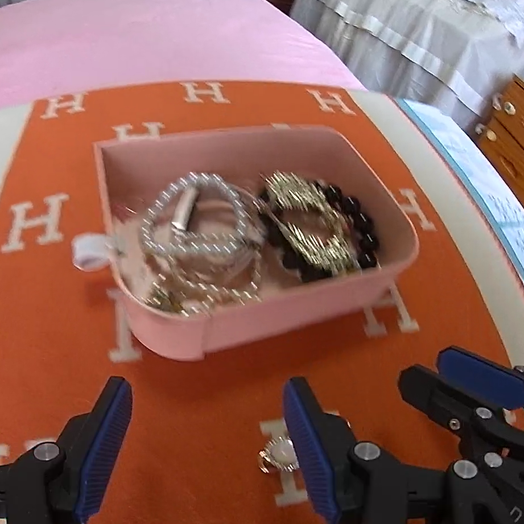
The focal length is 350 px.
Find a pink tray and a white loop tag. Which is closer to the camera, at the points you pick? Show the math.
Pink tray: at (133, 170), depth ≈ 21.5 cm
White loop tag: at (90, 247), depth ≈ 17.6 cm
Depths: 17.6 < 21.5
Closer: white loop tag
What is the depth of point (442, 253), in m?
0.239
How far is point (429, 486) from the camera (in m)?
0.063
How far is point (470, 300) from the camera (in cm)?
21.8
